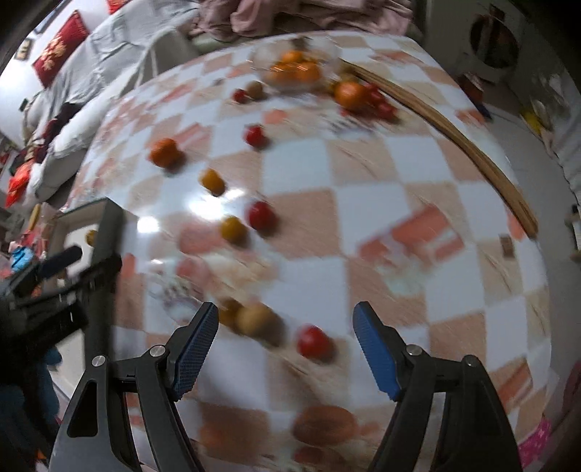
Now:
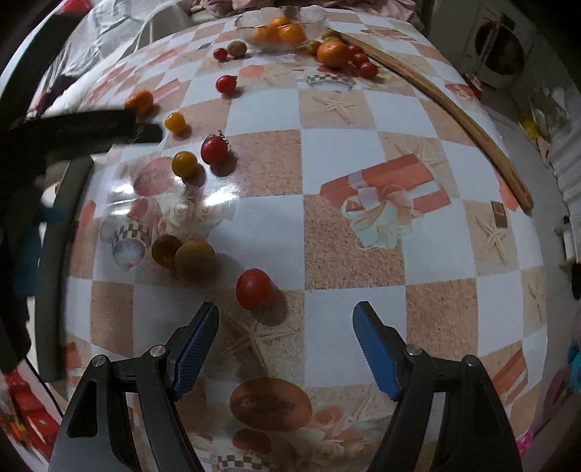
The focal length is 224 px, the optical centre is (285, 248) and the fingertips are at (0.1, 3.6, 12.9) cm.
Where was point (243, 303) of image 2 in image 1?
[301, 352]
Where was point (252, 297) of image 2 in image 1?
[308, 347]
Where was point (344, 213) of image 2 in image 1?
[376, 268]
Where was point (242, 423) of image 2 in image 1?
[301, 442]
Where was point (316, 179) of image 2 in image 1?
[351, 238]
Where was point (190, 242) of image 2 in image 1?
[249, 304]
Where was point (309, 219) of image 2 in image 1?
[348, 276]
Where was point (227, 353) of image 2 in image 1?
[289, 391]
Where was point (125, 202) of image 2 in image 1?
[170, 259]
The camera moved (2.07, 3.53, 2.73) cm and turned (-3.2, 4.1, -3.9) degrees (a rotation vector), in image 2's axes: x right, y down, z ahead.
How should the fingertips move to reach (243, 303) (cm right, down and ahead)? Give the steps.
Match in image 1: (301, 352)
Lens distortion: too large to triangulate
Depth ≈ 12.2 cm
Right of the camera ≈ -2.4 cm
Down from the camera ≈ 3.1 cm
Offset = (right, down, depth) - fingertips = (-2.4, 3.1, 12.2) - (0.1, 3.6, 12.9) = (-2.5, -0.5, -0.7) cm
Between the fingers? maybe
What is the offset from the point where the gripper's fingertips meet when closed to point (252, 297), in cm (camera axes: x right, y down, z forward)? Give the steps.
Match in image 1: (308, 347)
Lens distortion: too large to triangulate
Depth ≈ 12.0 cm
Right of the camera = (x - centre x) · depth / focal length = (252 - 285) · 12.0 / 224 = -1.8 cm
Down from the camera = (y - centre y) · depth / focal length = (297 - 248) · 12.0 / 224 = 2.6 cm
Offset = (right, down, depth) - fingertips = (-1.8, 2.6, 12.0) - (0.1, 3.6, 12.9) = (-1.9, -1.0, -0.9) cm
Between the fingers? maybe
